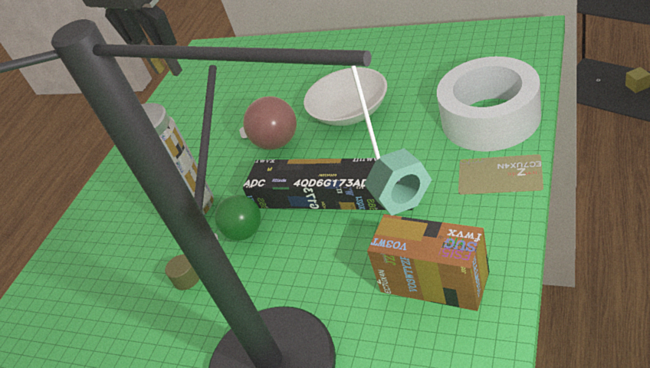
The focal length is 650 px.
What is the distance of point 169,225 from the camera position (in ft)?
1.454

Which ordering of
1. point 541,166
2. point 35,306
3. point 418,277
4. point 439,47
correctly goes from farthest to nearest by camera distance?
1. point 439,47
2. point 35,306
3. point 541,166
4. point 418,277

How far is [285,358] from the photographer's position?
579 millimetres

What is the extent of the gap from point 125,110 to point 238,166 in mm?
438

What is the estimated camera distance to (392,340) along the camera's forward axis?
581 millimetres

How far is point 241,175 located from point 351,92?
0.609 feet

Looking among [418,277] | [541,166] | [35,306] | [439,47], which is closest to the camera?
[418,277]

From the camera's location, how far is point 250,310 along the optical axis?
0.522 metres

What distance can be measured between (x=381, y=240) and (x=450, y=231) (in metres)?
0.062

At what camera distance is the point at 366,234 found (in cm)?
67.9

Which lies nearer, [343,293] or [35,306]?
[343,293]

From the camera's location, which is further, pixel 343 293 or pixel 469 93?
pixel 469 93

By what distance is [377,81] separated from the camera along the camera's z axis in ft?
2.731

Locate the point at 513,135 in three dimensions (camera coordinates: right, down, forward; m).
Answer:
(0.206, -0.053, 0.706)

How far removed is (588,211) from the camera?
1638mm

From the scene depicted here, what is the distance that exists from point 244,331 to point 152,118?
27.1 cm

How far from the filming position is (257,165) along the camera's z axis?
752 mm

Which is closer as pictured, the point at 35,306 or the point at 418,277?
the point at 418,277

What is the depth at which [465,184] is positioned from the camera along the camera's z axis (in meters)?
0.692

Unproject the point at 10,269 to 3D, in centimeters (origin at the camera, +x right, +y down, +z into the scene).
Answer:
(-100.4, 27.3, 206.3)

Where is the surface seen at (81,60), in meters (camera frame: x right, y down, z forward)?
(-0.132, -0.067, 0.352)

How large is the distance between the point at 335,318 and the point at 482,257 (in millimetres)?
150

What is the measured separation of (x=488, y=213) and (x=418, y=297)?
12.3 centimetres
